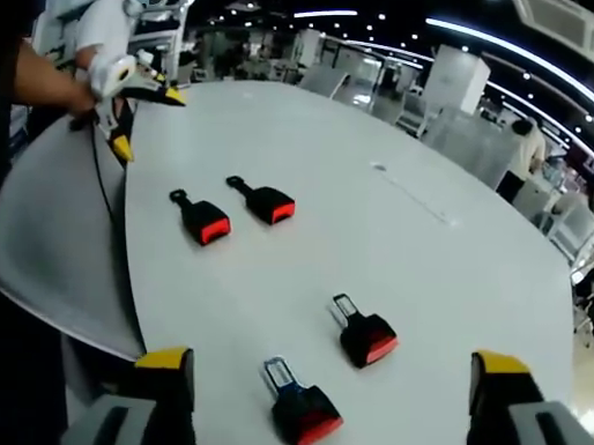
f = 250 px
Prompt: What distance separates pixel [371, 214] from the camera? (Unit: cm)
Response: Around 43.9 centimeters

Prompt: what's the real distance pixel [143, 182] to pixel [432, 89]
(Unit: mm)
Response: Around 5031 millimeters

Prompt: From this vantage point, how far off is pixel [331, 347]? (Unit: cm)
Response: Around 22.8 centimeters

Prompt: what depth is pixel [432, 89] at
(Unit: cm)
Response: Around 369.5 centimeters

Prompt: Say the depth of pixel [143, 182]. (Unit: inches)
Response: Around 16.2 inches

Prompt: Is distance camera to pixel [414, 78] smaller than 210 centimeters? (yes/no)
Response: No

